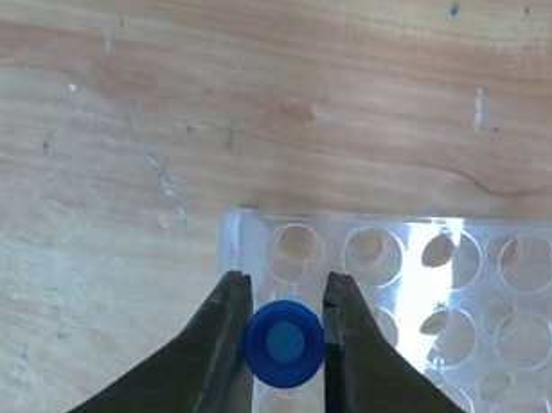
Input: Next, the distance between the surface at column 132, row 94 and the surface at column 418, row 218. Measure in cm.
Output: 8.7 centimeters
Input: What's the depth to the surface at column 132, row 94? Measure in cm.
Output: 22.0 centimeters
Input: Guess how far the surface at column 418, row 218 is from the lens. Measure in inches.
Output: 8.5 inches
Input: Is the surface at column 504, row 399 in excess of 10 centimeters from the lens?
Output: Yes
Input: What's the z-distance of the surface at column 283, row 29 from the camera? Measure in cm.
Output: 21.6 centimeters
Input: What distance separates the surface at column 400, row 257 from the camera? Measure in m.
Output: 0.215 meters
